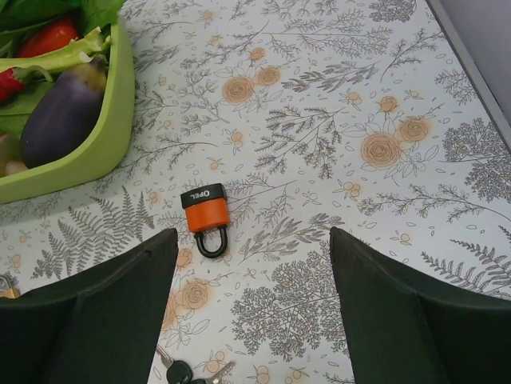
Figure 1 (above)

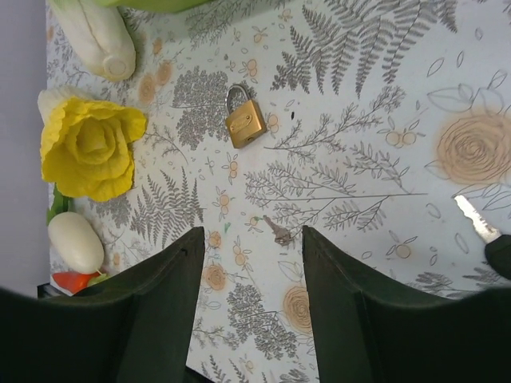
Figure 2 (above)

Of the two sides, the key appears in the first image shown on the left.
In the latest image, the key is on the right.
